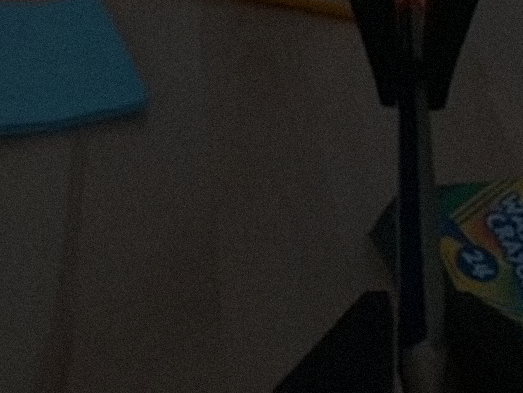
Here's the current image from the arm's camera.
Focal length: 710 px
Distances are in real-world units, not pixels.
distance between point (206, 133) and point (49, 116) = 0.060 meters
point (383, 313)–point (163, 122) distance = 0.212 meters
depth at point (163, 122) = 0.294 meters
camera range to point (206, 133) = 0.294 meters
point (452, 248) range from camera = 0.236 meters
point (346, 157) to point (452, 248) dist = 0.075 meters
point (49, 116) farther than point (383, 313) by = 0.184 meters
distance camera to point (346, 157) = 0.296 meters
